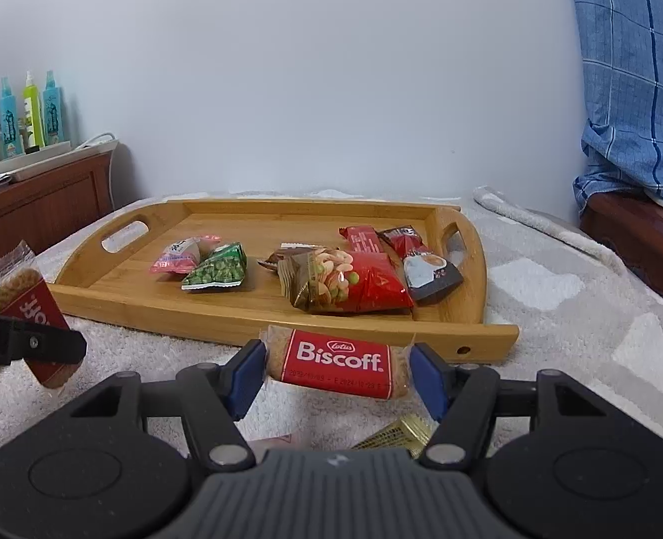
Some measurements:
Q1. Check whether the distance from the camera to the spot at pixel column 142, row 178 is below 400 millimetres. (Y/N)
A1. N

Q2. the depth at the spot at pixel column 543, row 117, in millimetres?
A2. 564 millimetres

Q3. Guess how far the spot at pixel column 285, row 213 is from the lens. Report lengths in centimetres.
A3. 44.8 centimetres

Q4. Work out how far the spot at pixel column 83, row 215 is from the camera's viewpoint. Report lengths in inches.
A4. 23.7 inches

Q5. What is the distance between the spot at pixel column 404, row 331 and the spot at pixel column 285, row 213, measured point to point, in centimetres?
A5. 28.3 centimetres

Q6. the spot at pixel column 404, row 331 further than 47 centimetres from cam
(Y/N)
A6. N

